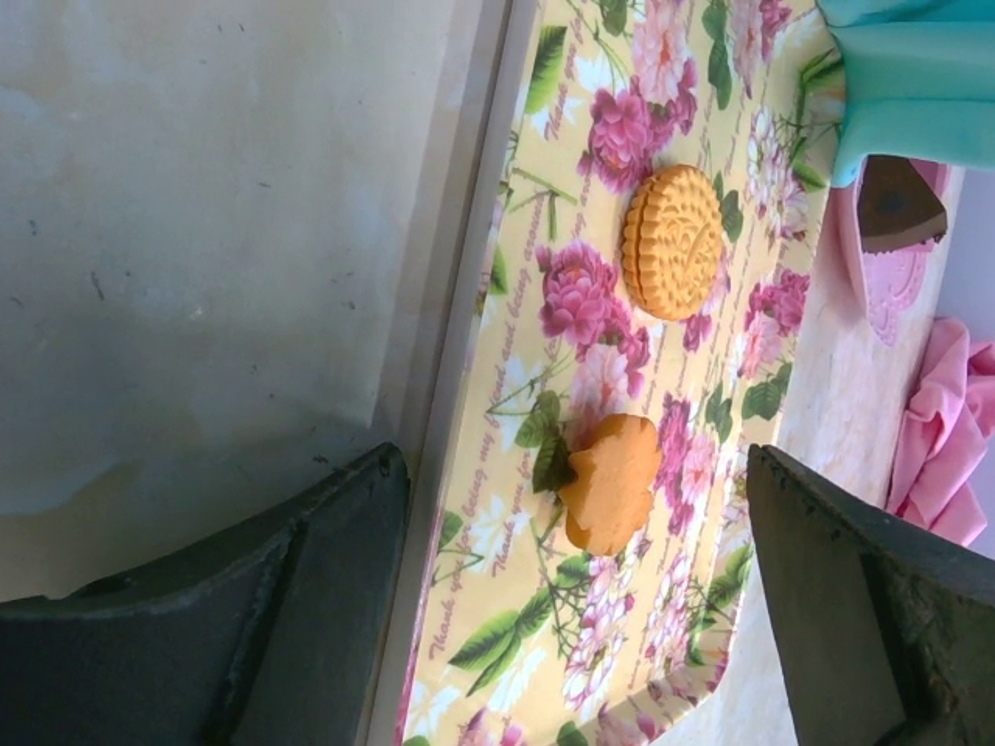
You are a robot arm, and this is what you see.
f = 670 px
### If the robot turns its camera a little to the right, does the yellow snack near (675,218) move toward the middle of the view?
yes

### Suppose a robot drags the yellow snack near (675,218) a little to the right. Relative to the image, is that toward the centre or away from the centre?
away from the centre

